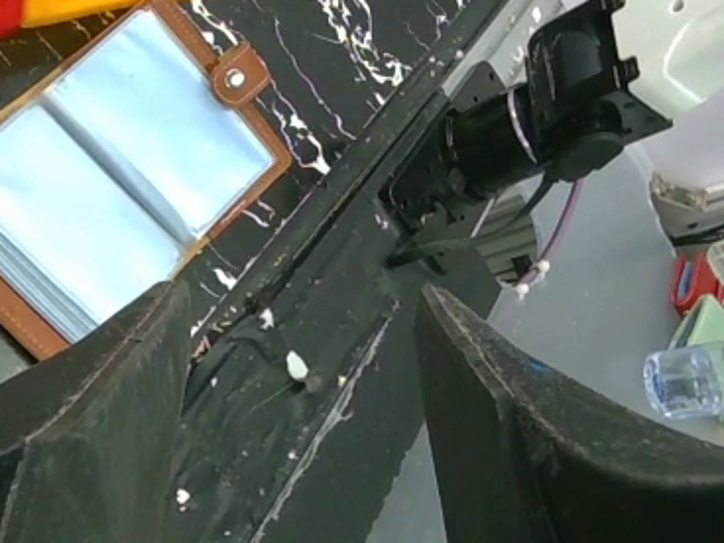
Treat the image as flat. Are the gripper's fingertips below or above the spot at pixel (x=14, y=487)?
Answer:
Above
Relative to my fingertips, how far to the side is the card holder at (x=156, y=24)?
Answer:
Left by 68 mm
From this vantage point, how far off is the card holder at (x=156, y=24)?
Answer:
About 346 mm
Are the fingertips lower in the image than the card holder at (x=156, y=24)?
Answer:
Yes
